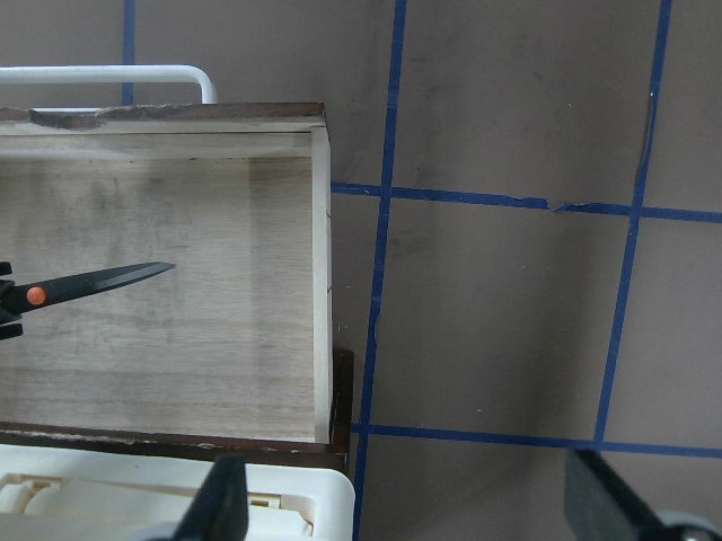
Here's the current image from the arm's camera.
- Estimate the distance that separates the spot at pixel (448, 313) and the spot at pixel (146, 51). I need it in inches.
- Looks like 14.6in.
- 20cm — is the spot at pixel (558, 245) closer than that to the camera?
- no
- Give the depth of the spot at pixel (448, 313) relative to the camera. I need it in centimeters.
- Approximately 50.5cm.
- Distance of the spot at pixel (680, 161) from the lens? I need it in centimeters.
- The depth is 48.2cm.
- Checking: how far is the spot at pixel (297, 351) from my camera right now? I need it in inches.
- Roughly 14.8in.
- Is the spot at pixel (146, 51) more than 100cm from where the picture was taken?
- no
